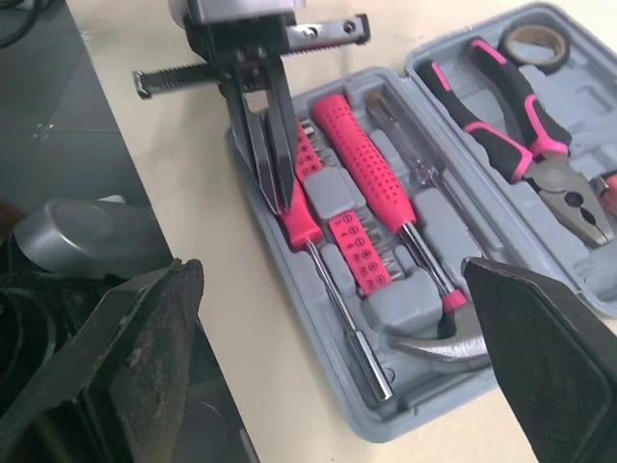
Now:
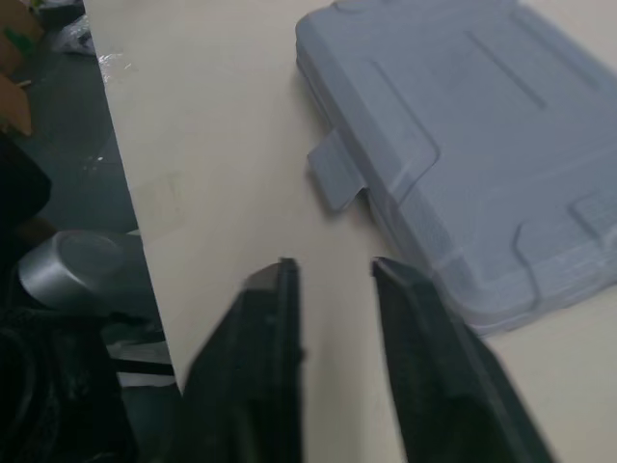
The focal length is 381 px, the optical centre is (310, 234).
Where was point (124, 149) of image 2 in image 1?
[127, 126]
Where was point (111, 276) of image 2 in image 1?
[103, 241]
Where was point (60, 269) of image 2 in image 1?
[57, 236]
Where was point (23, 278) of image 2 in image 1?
[21, 245]
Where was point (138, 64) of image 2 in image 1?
[128, 46]
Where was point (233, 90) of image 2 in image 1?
hidden
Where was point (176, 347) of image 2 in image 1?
hidden
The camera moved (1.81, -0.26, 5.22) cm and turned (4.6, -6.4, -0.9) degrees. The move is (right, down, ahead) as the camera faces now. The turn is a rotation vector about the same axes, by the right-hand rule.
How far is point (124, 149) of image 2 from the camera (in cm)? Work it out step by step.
Match in image 1: (127, 126)
Lens distortion: small
Without the rotation = (127, 126) rotated by (-4.6, 6.4, 0.9) degrees = (181, 160)
Parallax in x = 181 − 124 = 57 px
Pixels from centre = 181 − 310 = -129 px
Depth = (focal length × move right − pixels from centre × move ahead) / parallax = (381 × 1.81 − (-129) × 5.22) / 57 = (689.61 − (-673.38)) / 57 = 1362.99 / 57 = 23.9 cm
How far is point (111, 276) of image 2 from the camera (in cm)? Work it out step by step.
Match in image 1: (103, 241)
Lens distortion: small
Without the rotation = (103, 241) rotated by (-4.6, 6.4, 0.9) degrees = (154, 268)
Parallax in x = 154 − 111 = 43 px
Pixels from centre = 154 − 310 = -156 px
Depth = (focal length × move right − pixels from centre × move ahead) / parallax = (381 × 1.81 − (-156) × 5.22) / 43 = (689.61 − (-814.32)) / 43 = 1503.93 / 43 = 35.0 cm
